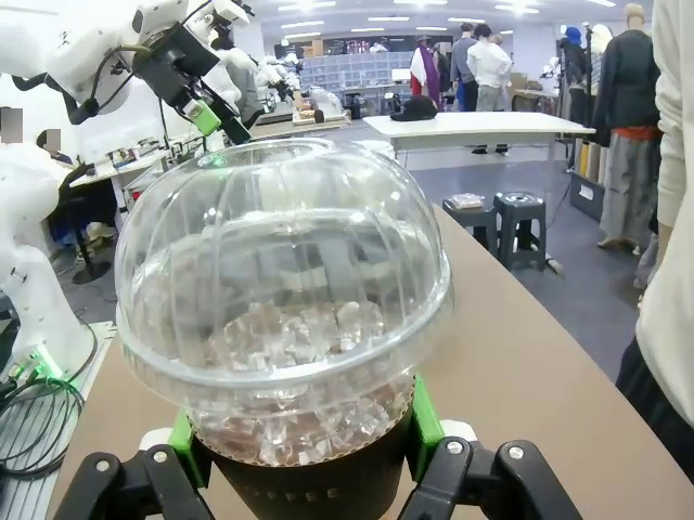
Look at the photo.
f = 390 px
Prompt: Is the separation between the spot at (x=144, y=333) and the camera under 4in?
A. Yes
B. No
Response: A.

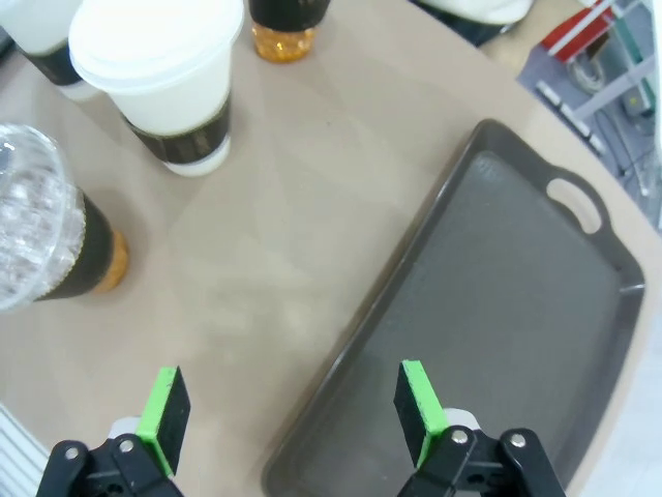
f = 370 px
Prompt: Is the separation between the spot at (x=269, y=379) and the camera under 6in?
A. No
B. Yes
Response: A.

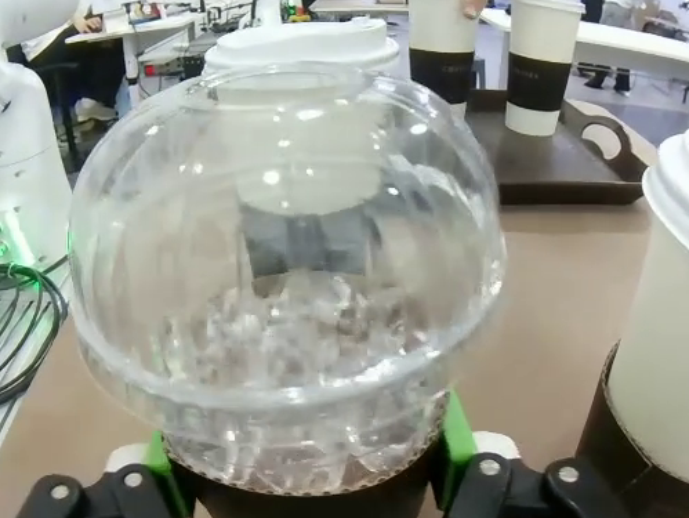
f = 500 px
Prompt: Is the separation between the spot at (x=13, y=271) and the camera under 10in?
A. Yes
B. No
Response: B.

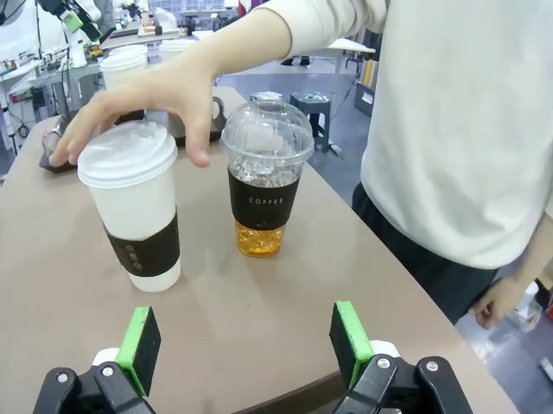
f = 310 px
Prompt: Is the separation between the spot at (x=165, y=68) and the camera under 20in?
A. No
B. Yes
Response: B.

